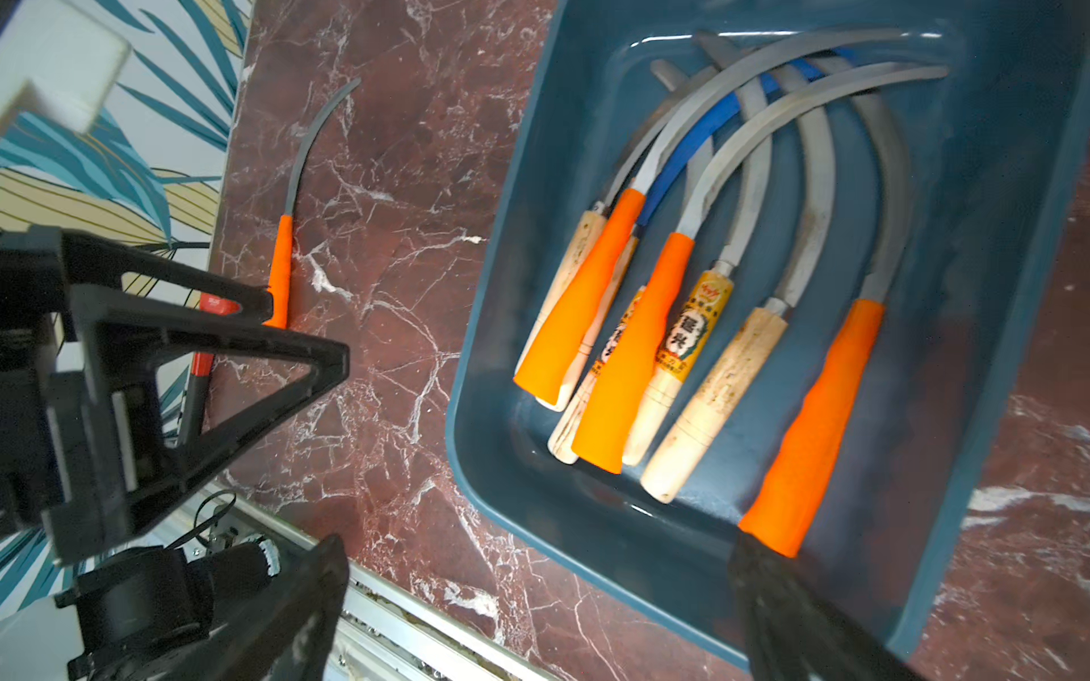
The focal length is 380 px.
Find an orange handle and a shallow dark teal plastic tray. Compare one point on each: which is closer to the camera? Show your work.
Orange handle: pixel (599, 441), depth ≈ 23.0 cm
Shallow dark teal plastic tray: pixel (925, 398), depth ≈ 18.7 cm
Comparison: 18.7 < 23.0
Answer: shallow dark teal plastic tray
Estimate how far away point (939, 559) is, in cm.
15.5
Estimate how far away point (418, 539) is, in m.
0.345
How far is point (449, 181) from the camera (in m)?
0.362
